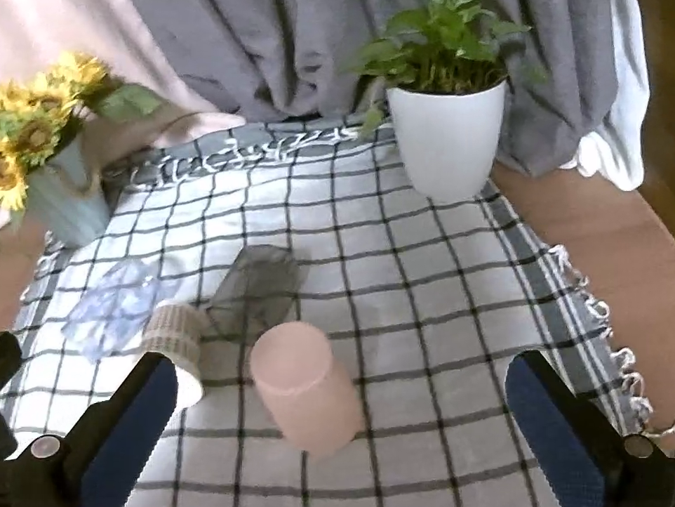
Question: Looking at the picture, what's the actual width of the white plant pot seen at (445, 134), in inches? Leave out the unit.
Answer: 4.6

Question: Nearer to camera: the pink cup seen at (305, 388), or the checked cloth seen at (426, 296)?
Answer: pink cup

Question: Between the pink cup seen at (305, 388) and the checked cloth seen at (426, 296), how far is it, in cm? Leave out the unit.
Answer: 20.0

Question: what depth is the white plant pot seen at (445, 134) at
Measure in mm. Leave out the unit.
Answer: 451

